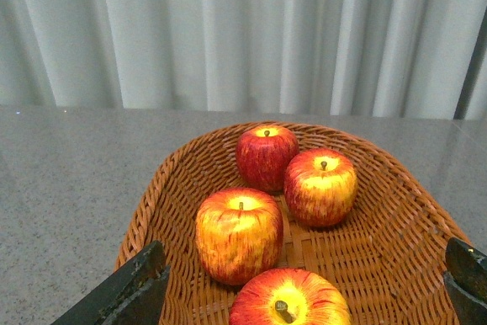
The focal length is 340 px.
I need the offset from my fingertips to the basket seen at column 404, row 244 along my own left/right, up/down and forward/back axes.
10 cm right; 12 cm down; 14 cm forward
